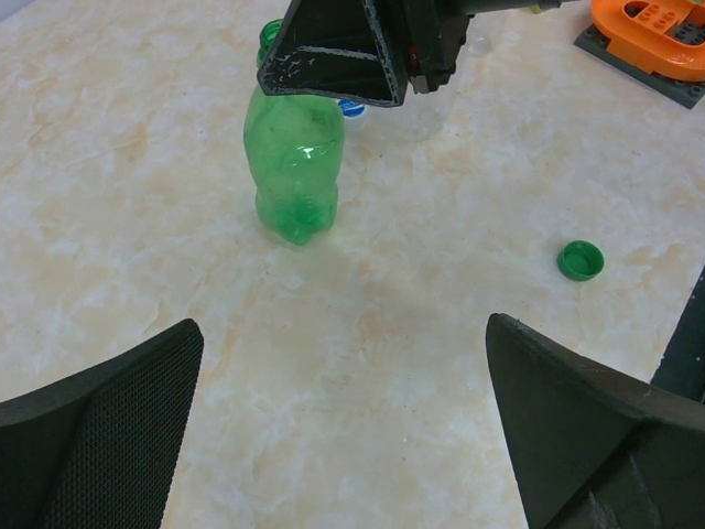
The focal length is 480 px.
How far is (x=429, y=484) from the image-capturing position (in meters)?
0.30

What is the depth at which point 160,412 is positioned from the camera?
4.36 inches

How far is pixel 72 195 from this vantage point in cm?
39.8

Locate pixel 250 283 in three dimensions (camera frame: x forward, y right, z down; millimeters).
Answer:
(359, -77, 15)

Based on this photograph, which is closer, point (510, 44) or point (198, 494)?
point (198, 494)

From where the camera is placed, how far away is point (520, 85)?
45.8 centimetres

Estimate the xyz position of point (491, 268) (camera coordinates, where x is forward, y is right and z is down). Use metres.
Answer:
(0.366, 0.106, 0.003)

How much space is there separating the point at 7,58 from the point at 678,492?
2.047ft

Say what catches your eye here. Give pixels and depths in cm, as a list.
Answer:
- dark green cap (581, 260): 36.6 cm
- translucent green bottle (294, 165): 28.5 cm

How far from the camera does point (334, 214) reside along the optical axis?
362 mm

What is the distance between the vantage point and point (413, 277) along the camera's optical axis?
362 millimetres

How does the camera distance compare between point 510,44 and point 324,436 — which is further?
point 510,44

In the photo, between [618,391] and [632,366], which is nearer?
[618,391]

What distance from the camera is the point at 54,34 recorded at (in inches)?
19.50

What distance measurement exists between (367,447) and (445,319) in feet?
0.35

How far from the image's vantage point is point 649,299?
0.35 m

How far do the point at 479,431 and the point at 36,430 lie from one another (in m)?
0.29

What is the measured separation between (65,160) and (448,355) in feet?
1.21
